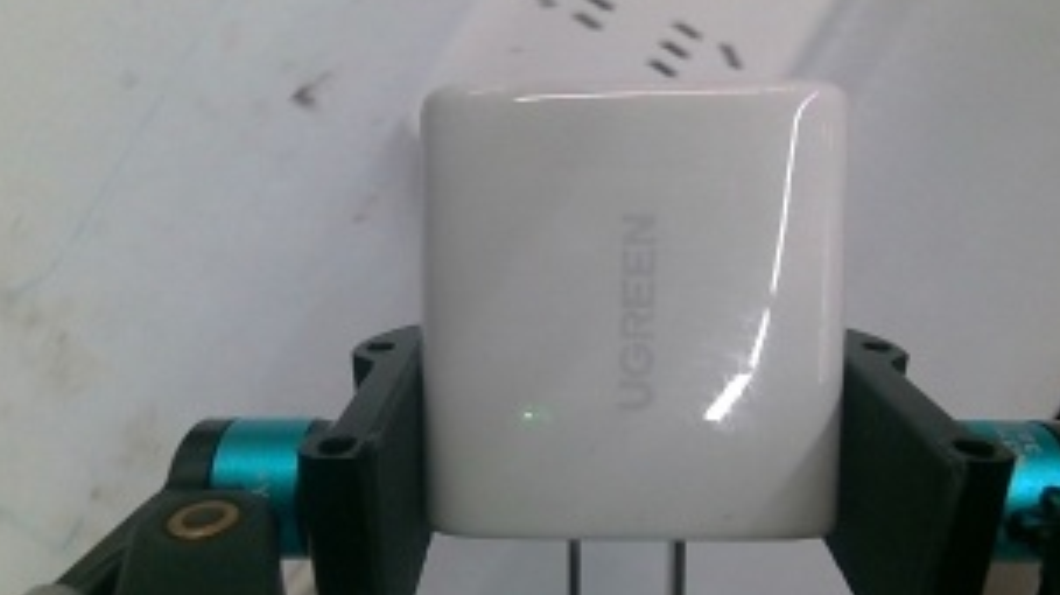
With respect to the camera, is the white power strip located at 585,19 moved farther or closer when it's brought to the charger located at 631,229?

closer

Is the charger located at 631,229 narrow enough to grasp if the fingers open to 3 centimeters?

No

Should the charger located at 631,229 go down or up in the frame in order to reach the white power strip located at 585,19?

up

